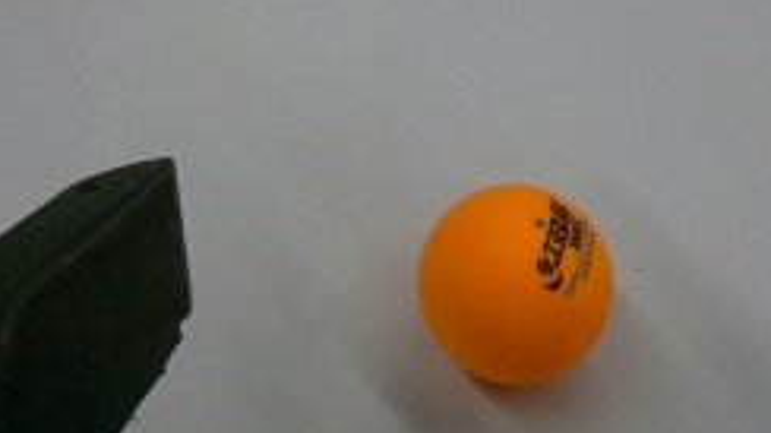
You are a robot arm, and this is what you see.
**Question:** More than 2.2 cm wide: is that true of the orange ball near column 513, row 260?
(1) No (2) Yes
**Answer:** (2)

**Question:** Tell me the distance from the viewpoint to the orange ball near column 513, row 260.
(1) 7.3 cm (2) 2.5 cm (3) 4.3 cm (4) 12.5 cm
**Answer:** (4)

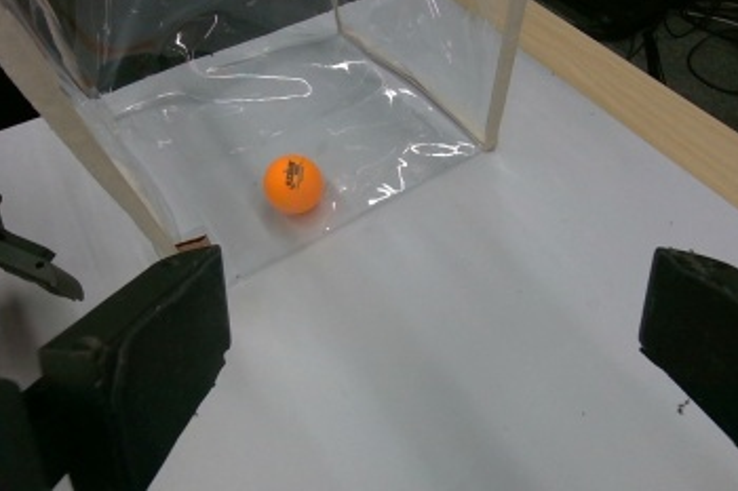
**Question:** Tell me the distance from the viewpoint to the orange ball near column 292, row 180.
(1) 7.1 cm (2) 29.8 cm (3) 14.5 cm (4) 61.2 cm
**Answer:** (2)

